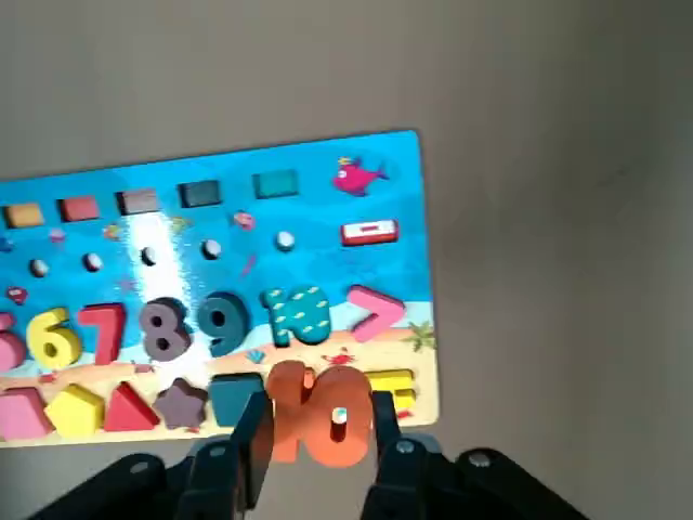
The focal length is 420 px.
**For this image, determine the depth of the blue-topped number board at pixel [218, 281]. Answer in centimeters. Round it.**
approximately 25 cm

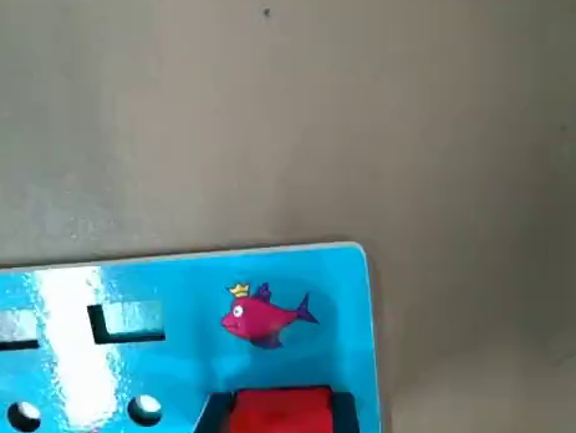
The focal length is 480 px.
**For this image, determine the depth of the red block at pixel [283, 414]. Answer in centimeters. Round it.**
approximately 15 cm

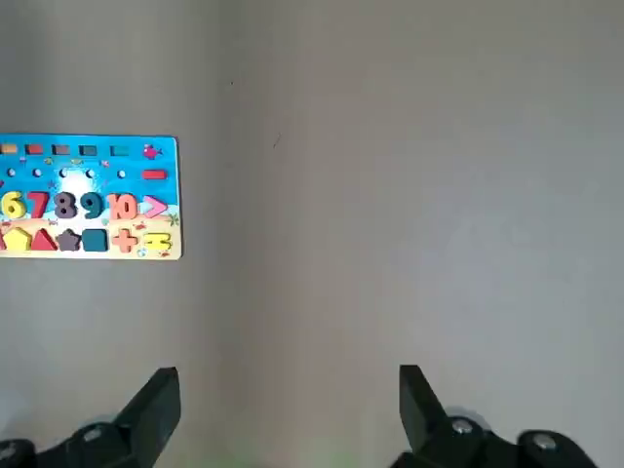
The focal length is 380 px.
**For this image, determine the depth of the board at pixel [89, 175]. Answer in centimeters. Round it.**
approximately 54 cm

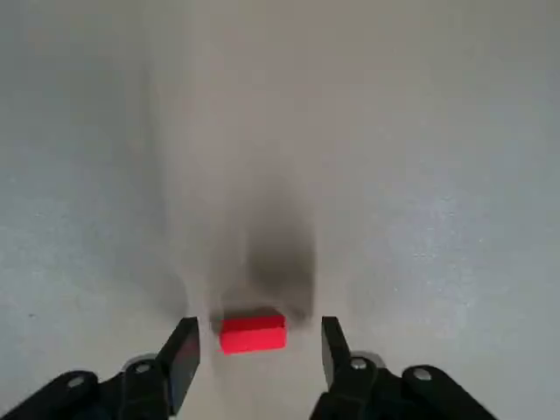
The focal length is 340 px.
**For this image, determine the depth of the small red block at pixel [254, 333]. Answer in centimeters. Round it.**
approximately 16 cm

